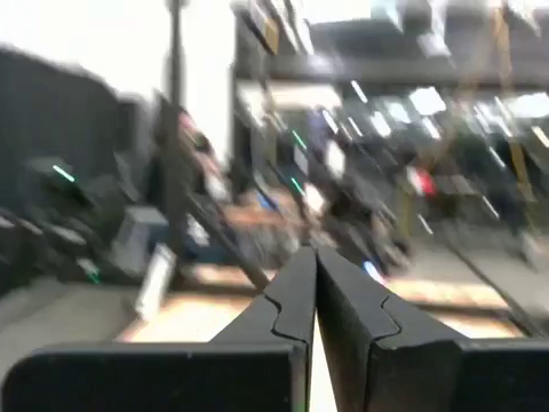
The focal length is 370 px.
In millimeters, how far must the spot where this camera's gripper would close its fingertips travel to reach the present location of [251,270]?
717

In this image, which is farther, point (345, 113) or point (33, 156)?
point (345, 113)

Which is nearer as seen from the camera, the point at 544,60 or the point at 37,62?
the point at 37,62

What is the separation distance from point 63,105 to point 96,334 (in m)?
1.818

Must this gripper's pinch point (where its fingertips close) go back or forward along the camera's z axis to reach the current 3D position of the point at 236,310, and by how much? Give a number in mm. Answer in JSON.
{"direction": "forward", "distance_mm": 663}

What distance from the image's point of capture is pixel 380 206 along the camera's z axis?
62.4 centimetres

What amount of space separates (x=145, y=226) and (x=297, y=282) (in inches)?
84.49

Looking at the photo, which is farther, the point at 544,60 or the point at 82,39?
the point at 544,60

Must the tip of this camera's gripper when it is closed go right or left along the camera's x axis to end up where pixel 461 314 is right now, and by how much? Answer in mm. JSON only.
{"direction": "right", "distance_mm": 377}

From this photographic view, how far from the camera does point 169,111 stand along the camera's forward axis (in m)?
0.790

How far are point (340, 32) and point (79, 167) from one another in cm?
333.1

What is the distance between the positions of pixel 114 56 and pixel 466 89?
152.84 inches

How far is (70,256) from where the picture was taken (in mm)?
874

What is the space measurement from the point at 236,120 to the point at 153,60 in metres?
1.153

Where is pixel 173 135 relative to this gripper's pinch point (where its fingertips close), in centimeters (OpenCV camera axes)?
(-22.7, -16.7, 68.3)

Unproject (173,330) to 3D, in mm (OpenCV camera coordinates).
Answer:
(-184, 226, 683)

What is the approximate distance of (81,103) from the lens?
319.1 cm

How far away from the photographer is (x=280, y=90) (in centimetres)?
479.6

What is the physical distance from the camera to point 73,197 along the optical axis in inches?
32.63

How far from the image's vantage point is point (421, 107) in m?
4.457

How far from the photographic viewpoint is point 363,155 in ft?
15.200

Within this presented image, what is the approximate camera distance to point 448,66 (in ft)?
14.265

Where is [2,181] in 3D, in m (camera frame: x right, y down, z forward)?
(-1.804, -0.163, 2.507)

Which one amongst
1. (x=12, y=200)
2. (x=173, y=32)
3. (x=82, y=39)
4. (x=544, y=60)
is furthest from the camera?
(x=544, y=60)

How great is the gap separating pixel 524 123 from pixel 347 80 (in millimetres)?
2150

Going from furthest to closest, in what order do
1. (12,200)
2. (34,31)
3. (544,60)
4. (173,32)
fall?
(544,60), (34,31), (12,200), (173,32)

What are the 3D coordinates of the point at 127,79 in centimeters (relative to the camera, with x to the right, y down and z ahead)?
(-144.4, -124.5, 368.5)
